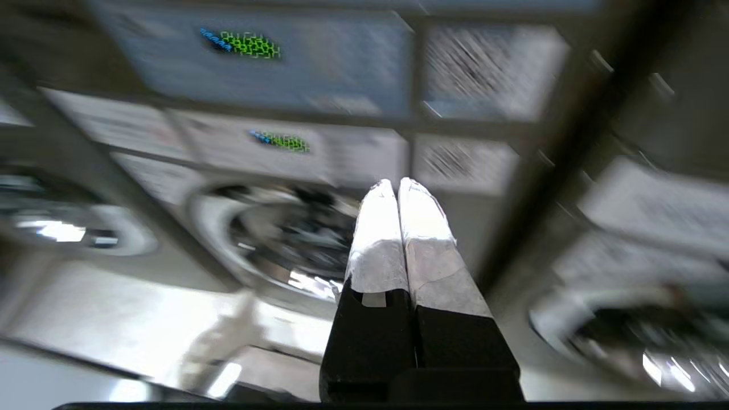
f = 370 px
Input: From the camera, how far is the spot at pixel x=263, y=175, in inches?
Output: 20.4 inches from the camera.
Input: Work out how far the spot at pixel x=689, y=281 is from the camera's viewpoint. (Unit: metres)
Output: 0.479 metres.
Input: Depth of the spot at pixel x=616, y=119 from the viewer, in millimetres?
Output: The camera is 350 millimetres from the spot at pixel x=616, y=119.
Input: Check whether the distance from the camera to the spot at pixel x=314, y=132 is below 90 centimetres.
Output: yes
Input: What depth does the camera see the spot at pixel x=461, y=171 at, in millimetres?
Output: Looks like 434 millimetres.
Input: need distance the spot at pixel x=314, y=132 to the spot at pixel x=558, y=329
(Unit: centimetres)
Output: Looks like 66.4 centimetres.
